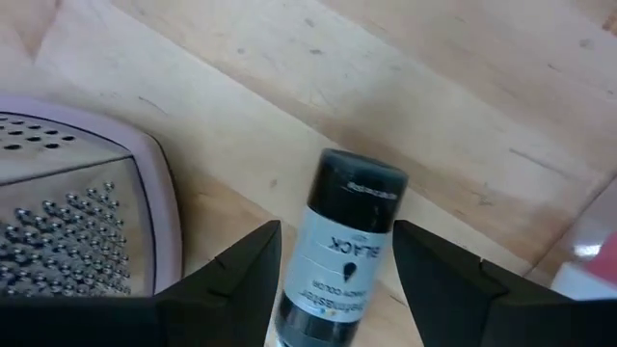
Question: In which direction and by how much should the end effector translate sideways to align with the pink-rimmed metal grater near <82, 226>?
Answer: Left: 8.7 cm

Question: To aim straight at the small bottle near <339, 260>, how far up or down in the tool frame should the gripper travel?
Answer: Down: 0.9 cm

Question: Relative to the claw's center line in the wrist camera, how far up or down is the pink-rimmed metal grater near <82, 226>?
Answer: Up: 0.4 cm

